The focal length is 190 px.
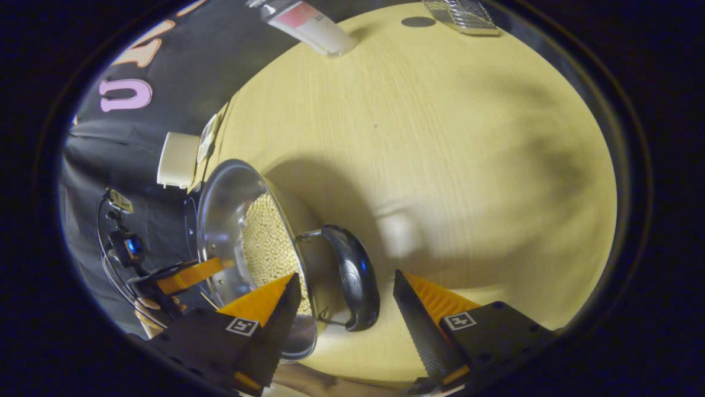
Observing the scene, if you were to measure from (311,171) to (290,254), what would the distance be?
0.12m

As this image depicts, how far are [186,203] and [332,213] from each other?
56.1 cm

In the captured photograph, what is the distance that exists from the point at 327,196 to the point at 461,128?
0.503 feet

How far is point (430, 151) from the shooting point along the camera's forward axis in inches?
5.89

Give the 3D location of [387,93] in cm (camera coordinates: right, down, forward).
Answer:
(3.9, -12.8, 17.2)

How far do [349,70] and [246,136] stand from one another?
253 millimetres

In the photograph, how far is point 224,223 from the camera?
26.4 centimetres

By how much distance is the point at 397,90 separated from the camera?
0.544 ft

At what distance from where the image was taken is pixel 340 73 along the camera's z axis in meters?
0.21

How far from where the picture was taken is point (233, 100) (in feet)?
1.37

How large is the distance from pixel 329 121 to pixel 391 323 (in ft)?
0.87

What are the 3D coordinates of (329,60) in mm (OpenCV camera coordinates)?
(-32, -247, 222)

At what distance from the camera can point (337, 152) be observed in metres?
0.20

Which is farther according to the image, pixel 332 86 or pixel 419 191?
pixel 332 86

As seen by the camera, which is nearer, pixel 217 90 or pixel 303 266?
pixel 303 266

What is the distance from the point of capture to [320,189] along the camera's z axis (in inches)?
8.19

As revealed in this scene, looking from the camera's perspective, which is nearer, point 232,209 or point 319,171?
point 319,171

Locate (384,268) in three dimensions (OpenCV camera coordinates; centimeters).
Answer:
(3.0, 7.4, 16.3)

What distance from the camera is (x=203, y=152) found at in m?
0.47

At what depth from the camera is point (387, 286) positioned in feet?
0.52

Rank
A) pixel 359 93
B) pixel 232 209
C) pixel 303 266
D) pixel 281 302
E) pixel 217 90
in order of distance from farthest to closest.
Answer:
pixel 217 90 > pixel 232 209 > pixel 359 93 > pixel 303 266 > pixel 281 302

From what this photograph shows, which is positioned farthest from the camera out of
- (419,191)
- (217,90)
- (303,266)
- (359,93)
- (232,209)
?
(217,90)

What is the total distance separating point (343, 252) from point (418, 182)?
0.294 feet
